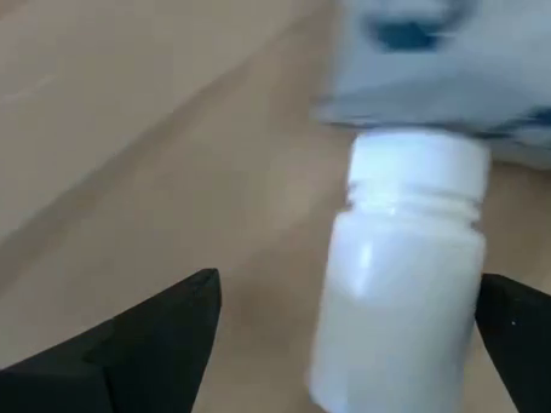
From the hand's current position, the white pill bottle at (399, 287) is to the right.
